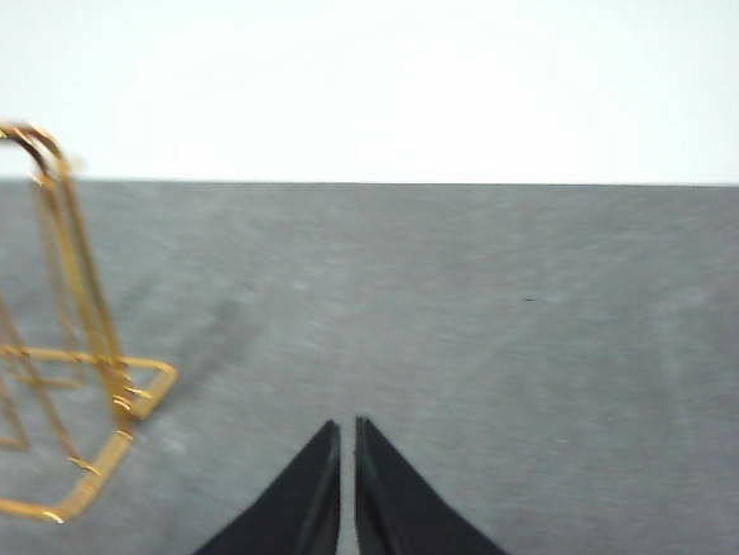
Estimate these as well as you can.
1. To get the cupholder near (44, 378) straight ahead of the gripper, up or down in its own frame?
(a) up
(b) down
(b)
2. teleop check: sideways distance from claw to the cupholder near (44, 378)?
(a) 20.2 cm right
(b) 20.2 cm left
(b)
